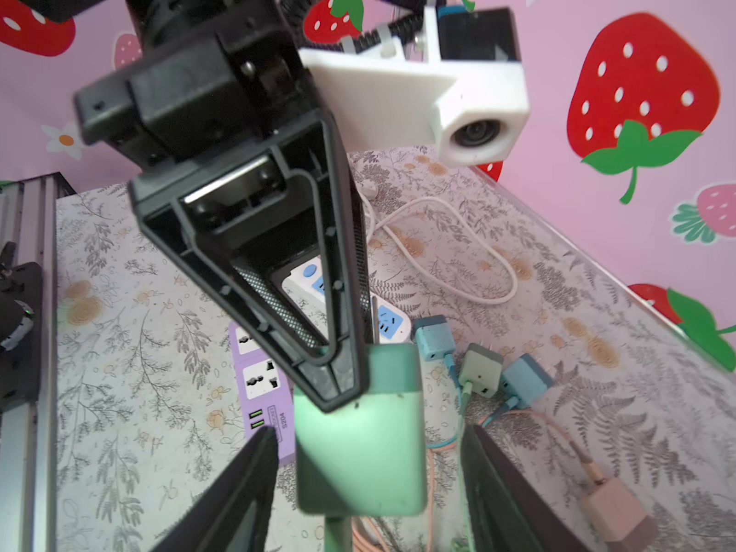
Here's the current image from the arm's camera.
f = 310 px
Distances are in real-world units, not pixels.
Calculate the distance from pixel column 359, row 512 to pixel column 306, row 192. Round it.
3 inches

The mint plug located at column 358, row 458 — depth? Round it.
4 inches

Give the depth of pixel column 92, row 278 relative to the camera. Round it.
17 inches

